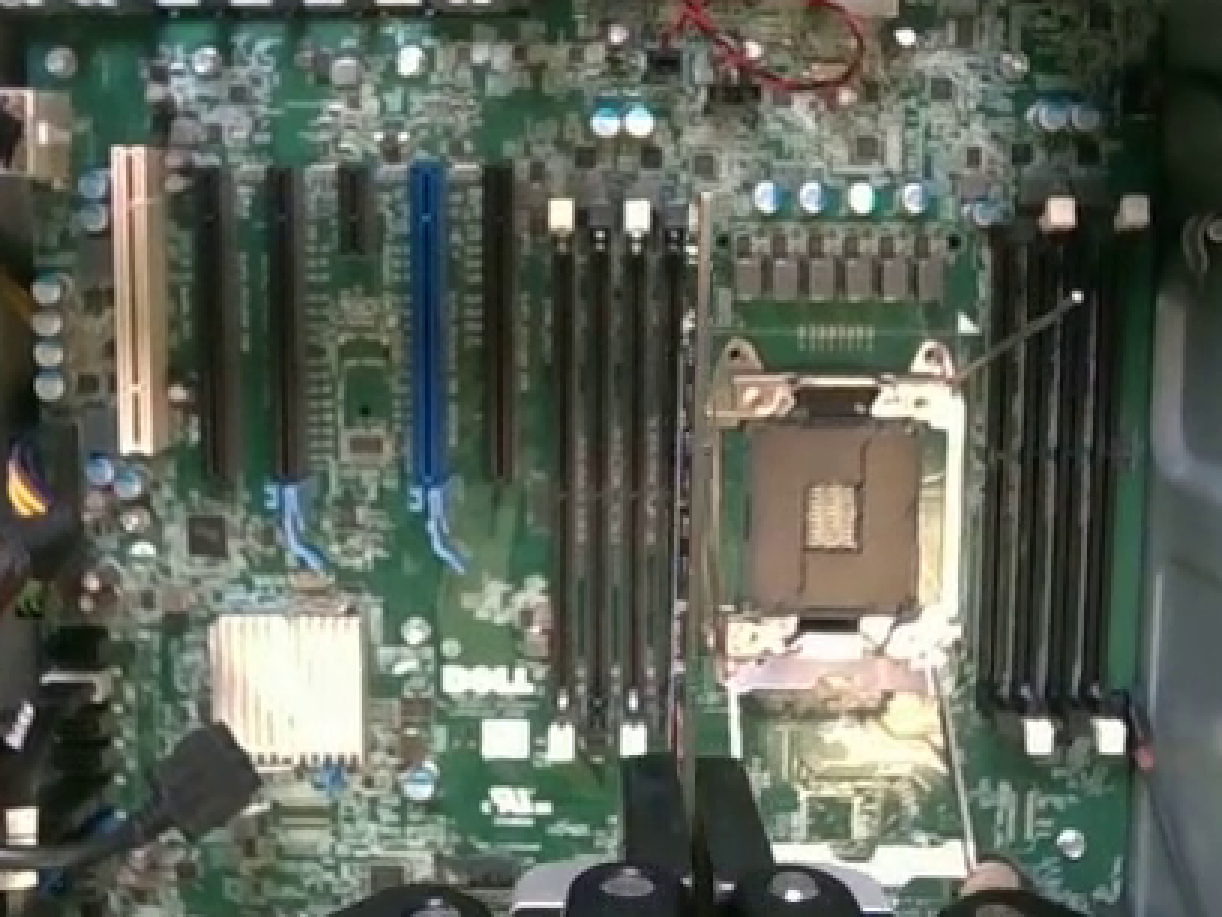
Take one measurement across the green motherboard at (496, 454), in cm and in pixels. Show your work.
Physical span ≈ 30.8 cm
Endpoints: (80, 480), (1141, 416)
Span in pixels = √((1141 − 80)² + (480 − 416)²) = 1063 px
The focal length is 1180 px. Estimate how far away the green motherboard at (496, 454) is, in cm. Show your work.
Depth = focal length × physical span / span in pixels = 1180 × 30.8 / 1063 = 34.2 cm
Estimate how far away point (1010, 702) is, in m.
0.338
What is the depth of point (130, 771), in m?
0.354
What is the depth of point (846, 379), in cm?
34.0
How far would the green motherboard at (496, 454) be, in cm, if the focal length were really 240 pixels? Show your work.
Depth = focal length × physical span / span in pixels = 240 × 30.8 / 1063 = 7.0 cm
